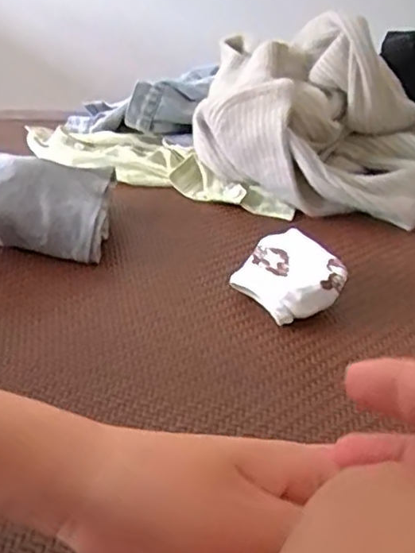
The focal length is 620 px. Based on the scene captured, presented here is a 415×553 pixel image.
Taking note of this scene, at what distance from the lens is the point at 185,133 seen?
0.813 meters

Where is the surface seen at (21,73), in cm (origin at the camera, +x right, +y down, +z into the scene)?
(-55.8, -61.5, 189.9)

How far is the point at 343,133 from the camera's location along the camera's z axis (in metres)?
0.739

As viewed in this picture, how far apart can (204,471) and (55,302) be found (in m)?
0.368

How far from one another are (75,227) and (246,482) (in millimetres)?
423

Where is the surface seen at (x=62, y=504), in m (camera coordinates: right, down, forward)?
(-0.053, 0.083, 0.232)

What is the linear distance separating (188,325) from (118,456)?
0.287 m

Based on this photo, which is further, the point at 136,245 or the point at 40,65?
the point at 40,65

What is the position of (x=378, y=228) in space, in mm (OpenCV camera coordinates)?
(190, -54, 674)

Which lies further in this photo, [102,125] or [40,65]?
[40,65]

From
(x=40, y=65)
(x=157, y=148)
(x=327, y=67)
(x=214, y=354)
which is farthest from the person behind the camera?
(x=40, y=65)

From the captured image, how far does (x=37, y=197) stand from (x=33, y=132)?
14.19 inches

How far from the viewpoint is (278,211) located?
69.7 centimetres

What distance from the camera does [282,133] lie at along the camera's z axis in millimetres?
658

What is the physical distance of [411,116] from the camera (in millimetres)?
730

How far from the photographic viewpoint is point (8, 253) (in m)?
0.633

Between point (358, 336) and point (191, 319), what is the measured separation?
5.50 inches

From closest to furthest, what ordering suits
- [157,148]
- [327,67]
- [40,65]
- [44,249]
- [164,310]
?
1. [164,310]
2. [44,249]
3. [327,67]
4. [157,148]
5. [40,65]

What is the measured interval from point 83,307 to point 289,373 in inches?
7.77

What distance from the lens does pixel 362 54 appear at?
0.695 meters

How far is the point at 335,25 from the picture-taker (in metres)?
0.716

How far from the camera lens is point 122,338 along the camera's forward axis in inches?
20.25

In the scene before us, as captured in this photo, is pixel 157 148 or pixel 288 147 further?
pixel 157 148
